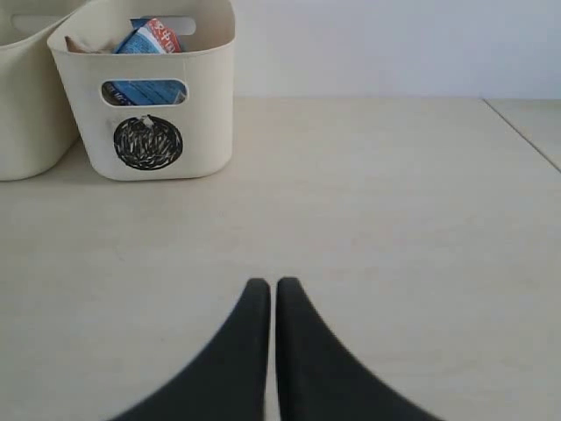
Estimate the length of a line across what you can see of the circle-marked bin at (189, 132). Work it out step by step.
Physical size ≈ 15.7 cm
Edge pixels: (66, 90), (232, 90)
Apparent size = 232 - 66 = 166 px
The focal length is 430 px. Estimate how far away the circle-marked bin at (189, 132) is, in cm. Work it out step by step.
Depth = focal length * physical size / apparent size = 430 * 15.7 / 166 = 40.7 cm
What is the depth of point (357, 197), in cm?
45.5
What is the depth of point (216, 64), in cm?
40.5
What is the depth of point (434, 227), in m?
0.42
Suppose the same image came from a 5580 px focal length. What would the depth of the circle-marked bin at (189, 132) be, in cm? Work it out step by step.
Depth = focal length * physical size / apparent size = 5580 * 15.7 / 166 = 527.7 cm
